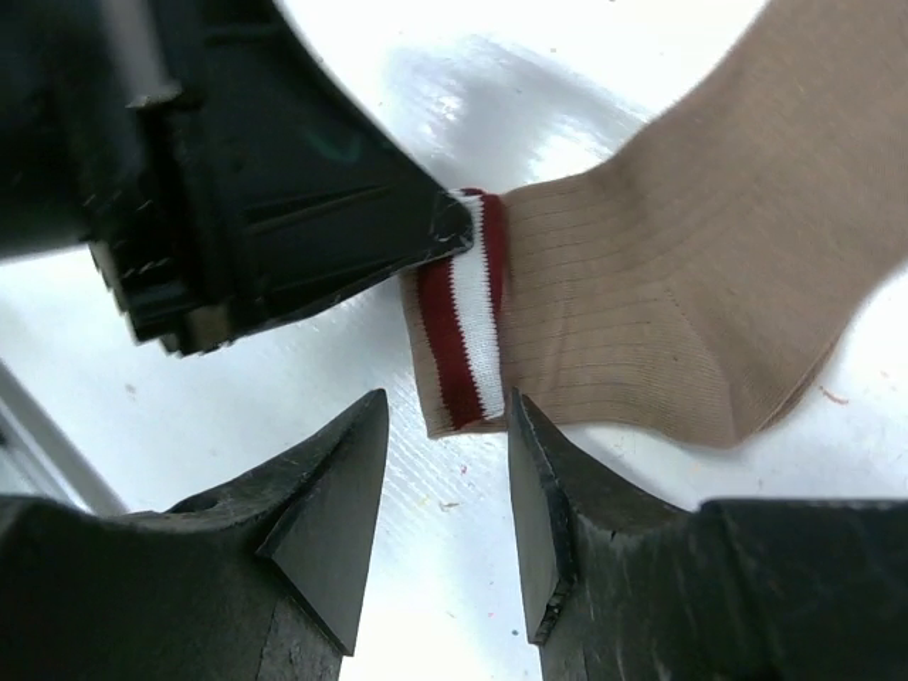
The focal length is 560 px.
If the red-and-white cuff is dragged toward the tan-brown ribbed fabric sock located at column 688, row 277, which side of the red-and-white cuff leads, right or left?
Right
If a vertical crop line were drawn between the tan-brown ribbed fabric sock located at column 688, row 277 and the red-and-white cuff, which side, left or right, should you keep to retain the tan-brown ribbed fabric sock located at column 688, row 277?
Right
